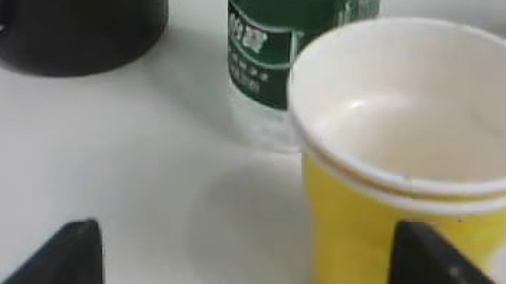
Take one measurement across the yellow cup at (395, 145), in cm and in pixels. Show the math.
Actual size ≈ 7.3 cm
Opposite edges: (310, 47), (492, 256)
Apparent size = √((492 − 310)² + (256 − 47)²) = 277 px
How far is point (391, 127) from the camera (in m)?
0.220
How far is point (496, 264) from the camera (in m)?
0.241
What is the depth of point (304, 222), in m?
0.256
